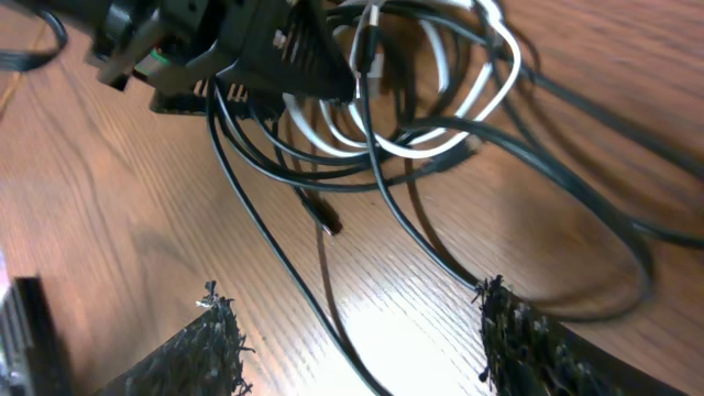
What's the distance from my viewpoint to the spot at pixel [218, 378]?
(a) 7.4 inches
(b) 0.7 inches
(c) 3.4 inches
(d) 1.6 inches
c
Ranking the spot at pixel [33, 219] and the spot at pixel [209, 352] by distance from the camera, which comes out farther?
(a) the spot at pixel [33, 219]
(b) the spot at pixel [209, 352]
a
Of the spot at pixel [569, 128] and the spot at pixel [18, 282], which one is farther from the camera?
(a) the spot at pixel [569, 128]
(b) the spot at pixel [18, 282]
b
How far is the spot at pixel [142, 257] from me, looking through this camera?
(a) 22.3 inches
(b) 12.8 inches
b
